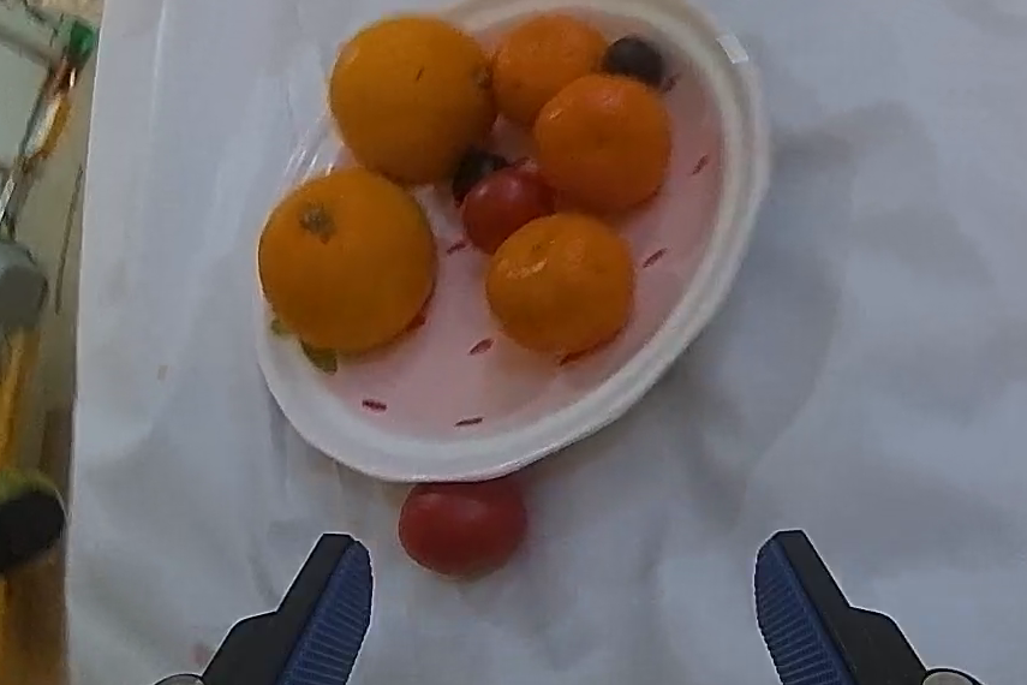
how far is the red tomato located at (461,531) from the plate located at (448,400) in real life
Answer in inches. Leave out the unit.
2.0

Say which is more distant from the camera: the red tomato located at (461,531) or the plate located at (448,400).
plate

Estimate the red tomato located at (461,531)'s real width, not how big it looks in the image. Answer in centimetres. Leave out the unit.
2.7

